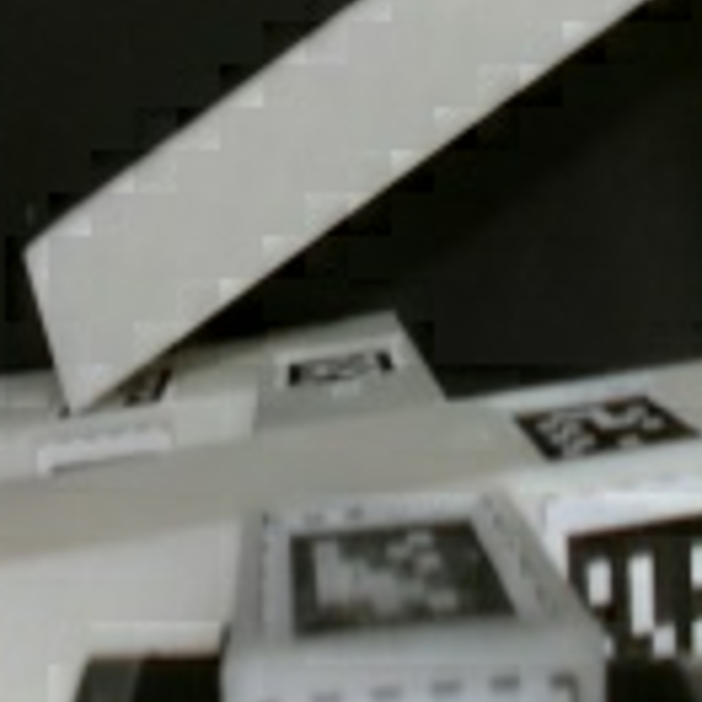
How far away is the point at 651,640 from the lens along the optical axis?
0.318ft

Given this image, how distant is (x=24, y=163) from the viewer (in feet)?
0.62

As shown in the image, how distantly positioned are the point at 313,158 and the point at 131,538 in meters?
0.07

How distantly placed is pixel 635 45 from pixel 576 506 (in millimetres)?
112

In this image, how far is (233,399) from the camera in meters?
0.15

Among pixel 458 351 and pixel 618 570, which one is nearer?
pixel 618 570

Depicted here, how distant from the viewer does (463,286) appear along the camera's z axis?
0.20 meters

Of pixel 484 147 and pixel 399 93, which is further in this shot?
pixel 484 147

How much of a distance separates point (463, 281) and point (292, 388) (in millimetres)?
67

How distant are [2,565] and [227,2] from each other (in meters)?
0.11

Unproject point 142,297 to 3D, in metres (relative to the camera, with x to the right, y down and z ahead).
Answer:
(-0.041, -0.006, 0.164)

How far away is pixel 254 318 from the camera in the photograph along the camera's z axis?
19.6 centimetres

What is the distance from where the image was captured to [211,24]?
186mm

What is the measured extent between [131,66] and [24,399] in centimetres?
4.6

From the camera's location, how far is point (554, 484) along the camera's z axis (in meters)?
0.10

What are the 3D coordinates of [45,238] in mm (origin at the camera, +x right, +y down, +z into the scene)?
(-59, -12, 163)

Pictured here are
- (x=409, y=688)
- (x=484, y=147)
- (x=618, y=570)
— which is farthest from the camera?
(x=484, y=147)

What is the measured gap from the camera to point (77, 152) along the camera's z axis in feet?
0.62

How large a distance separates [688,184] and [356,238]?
7.6cm

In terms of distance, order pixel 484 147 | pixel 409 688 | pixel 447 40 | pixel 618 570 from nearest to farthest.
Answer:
pixel 409 688, pixel 618 570, pixel 447 40, pixel 484 147

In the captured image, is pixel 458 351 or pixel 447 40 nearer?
pixel 447 40

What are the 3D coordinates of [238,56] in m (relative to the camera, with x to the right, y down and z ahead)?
(-0.025, -0.037, 0.188)

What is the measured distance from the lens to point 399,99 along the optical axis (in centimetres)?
16.0
